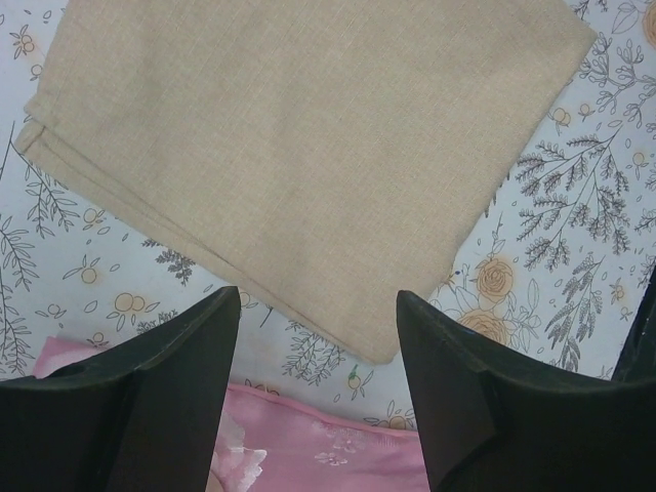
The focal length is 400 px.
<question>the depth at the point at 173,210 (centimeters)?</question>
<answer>Somewhere near 23.1 cm.</answer>
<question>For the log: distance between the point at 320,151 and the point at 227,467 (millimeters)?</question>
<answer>My estimate is 195 mm.</answer>
